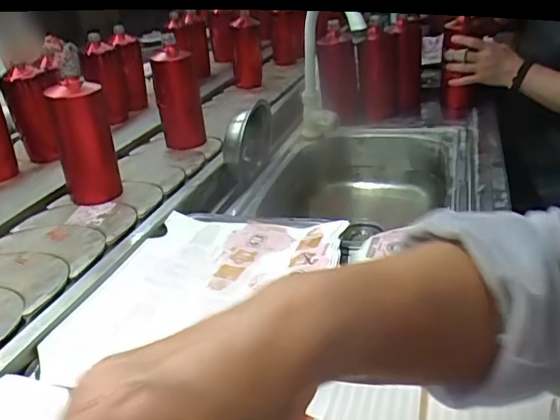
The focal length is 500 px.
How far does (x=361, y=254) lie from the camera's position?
0.652m

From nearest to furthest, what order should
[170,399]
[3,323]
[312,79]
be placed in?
[170,399], [3,323], [312,79]

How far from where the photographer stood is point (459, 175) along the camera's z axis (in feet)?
2.614

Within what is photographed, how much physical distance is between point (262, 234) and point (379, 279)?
468 millimetres

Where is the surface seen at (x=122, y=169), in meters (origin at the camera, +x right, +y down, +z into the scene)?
(-0.305, -0.080, 0.986)

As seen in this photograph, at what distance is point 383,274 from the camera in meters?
0.246

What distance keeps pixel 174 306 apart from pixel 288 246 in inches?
6.71

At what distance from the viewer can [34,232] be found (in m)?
0.744

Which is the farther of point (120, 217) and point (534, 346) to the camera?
point (120, 217)

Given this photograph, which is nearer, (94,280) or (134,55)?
(94,280)

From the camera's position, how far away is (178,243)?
69.5cm

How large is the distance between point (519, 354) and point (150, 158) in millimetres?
904

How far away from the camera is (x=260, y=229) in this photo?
715 millimetres

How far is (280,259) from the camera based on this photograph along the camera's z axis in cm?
63.7

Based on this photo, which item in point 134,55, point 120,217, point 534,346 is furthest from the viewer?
point 134,55

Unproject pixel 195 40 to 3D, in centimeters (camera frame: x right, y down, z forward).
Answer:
(-26.2, -52.7, 157.7)

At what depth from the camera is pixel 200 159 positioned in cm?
97.4

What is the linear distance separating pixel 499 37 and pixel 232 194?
576mm

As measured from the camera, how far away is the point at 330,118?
46.33 inches

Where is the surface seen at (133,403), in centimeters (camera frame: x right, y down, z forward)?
(-4.5, 5.9, 15.6)

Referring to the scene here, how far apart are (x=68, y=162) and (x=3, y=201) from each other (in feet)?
0.533

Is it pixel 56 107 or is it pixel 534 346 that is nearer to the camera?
pixel 534 346
